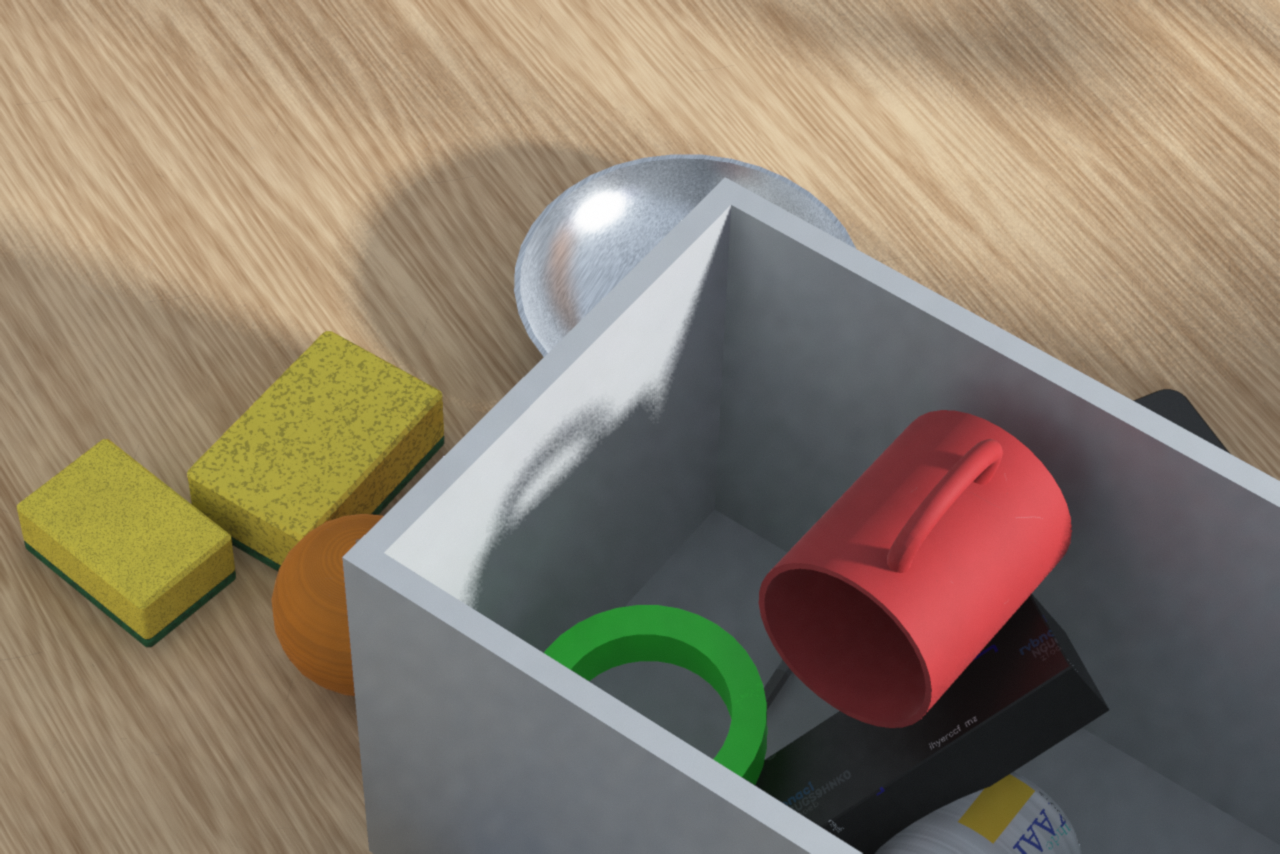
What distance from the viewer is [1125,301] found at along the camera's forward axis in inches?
66.97

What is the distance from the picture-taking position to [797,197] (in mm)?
1695

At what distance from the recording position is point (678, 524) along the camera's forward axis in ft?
5.177

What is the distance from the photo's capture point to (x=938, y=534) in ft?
4.405

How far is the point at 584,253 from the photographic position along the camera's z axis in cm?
169.6

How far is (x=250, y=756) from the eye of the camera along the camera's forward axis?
1.519m

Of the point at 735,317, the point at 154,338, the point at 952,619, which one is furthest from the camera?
the point at 154,338

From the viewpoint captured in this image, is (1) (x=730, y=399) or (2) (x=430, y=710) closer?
(2) (x=430, y=710)

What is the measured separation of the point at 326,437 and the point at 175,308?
5.85 inches

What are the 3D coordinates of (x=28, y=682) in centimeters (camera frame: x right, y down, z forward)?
(-28.4, 11.9, 154.3)

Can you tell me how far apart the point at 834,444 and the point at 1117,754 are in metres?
0.194

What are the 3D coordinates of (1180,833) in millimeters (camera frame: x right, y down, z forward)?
(244, 183, 1497)

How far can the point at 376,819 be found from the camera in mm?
1461

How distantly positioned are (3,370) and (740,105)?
418 millimetres

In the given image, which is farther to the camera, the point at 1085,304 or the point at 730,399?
the point at 1085,304

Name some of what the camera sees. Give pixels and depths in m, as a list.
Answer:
- mug [920,559]: 1.334 m

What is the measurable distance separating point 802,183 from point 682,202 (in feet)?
0.244

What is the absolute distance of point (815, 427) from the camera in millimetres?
1510
